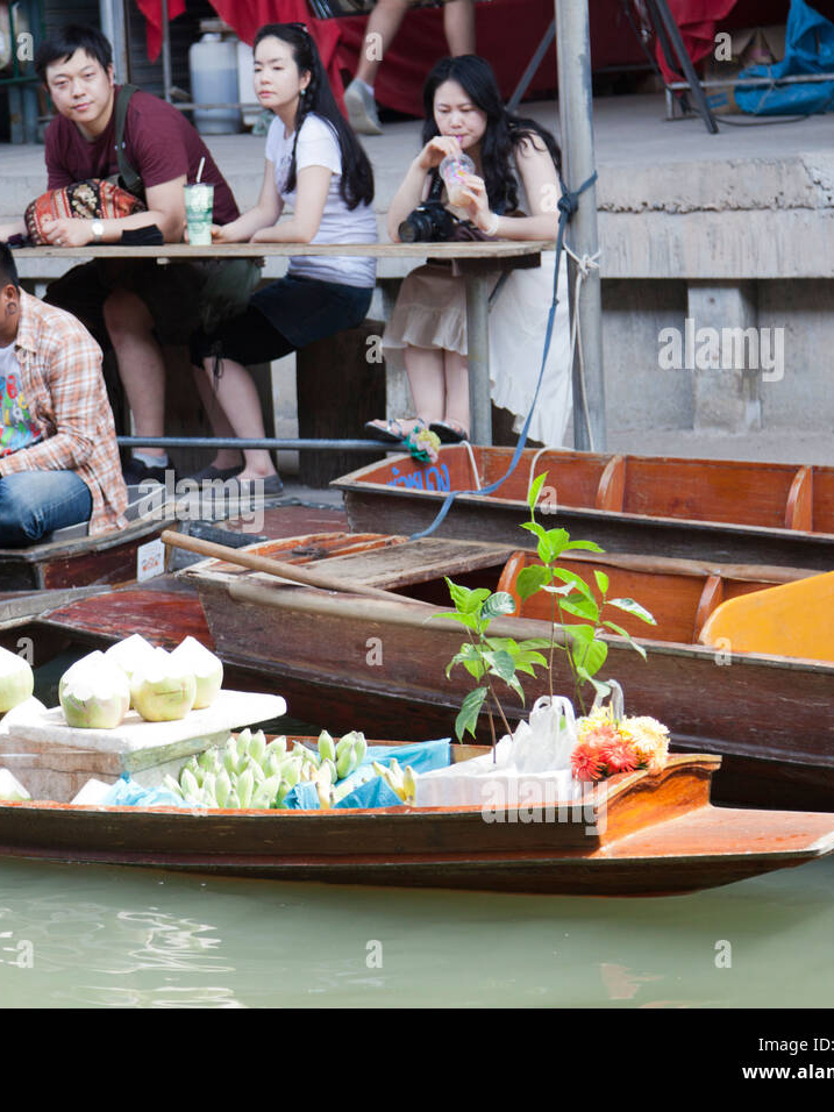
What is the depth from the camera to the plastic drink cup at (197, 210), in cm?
676.2
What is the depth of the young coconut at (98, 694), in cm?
449.2
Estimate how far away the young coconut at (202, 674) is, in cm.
464.5
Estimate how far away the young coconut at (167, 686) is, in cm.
455.5
